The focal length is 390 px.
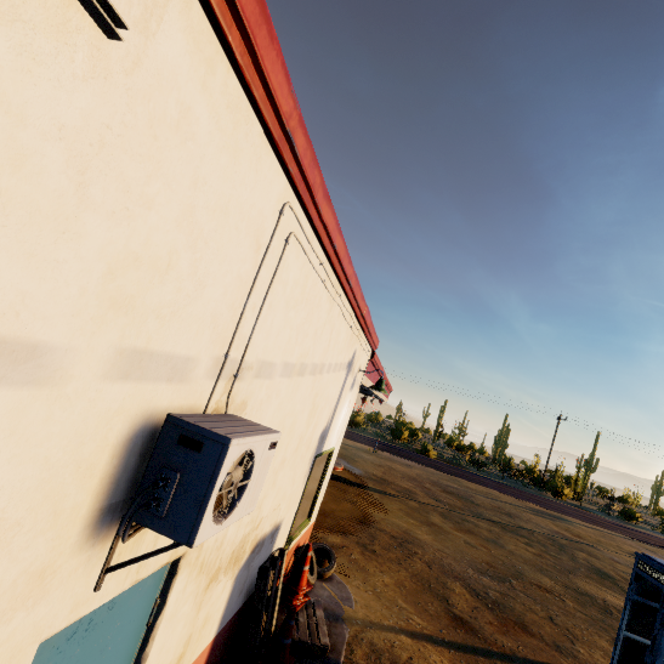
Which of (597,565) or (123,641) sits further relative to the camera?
(597,565)

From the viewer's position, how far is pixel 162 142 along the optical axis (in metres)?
1.53

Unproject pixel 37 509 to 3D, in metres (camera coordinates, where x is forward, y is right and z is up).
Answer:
(1.45, -1.09, -0.66)

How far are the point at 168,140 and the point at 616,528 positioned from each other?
1458 inches

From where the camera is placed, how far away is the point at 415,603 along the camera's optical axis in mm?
7769

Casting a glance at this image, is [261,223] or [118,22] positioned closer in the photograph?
[118,22]

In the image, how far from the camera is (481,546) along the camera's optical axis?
13475mm

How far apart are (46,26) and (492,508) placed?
24542 millimetres

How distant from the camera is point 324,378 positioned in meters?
5.25

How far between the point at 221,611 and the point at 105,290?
3.94m

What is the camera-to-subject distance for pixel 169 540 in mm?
2465

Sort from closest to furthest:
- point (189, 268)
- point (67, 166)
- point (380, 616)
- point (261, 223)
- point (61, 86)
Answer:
point (61, 86) < point (67, 166) < point (189, 268) < point (261, 223) < point (380, 616)

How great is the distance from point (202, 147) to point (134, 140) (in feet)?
1.24

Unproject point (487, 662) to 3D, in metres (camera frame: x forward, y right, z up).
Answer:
(6.46, 2.75, -5.84)

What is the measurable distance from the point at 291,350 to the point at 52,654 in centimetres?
245

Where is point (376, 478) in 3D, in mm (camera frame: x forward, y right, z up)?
(19815, 2365, -7701)

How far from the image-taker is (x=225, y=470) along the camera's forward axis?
1.90 meters

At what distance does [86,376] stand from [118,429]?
0.35 meters

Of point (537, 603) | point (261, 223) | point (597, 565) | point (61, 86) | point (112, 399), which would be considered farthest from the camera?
point (597, 565)

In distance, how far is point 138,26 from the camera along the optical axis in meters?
1.32

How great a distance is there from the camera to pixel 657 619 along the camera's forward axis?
5.34m

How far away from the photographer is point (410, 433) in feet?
185
